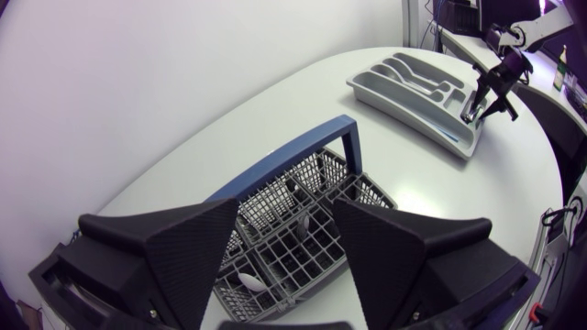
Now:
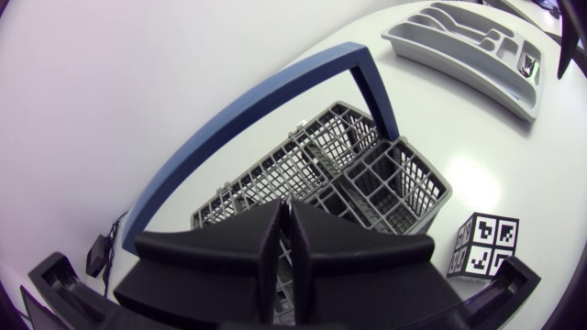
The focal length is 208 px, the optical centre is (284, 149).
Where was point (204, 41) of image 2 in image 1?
[186, 63]
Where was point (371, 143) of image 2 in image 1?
[342, 176]
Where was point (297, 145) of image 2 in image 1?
[284, 174]
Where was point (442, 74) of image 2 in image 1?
[394, 119]
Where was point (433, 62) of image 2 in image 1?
[387, 109]
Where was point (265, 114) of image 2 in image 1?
[299, 159]
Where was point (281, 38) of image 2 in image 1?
[254, 71]
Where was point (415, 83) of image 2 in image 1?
[370, 126]
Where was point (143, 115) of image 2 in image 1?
[118, 125]
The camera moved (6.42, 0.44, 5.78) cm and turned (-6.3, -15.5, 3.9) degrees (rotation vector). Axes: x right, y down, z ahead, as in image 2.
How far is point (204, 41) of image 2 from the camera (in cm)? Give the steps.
Match in image 1: (186, 63)
Lens distortion: too large to triangulate
Depth ≈ 47.2 cm
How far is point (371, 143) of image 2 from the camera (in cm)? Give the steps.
Match in image 1: (342, 176)
Lens distortion: small
With the camera's turn undone = (342, 176) rotated by (6.3, 15.5, -3.9) degrees = (410, 148)
Shift in x = 410 - 371 = 39 px
Pixels from centre = 410 - 284 = 126 px
Depth = (focal length × move right - pixels from centre × move ahead) / shift = (208 × 6.42 - 126 × 5.78) / 39 = (1335.36 - 728.28) / 39 = 607.08 / 39 = 15.6 cm
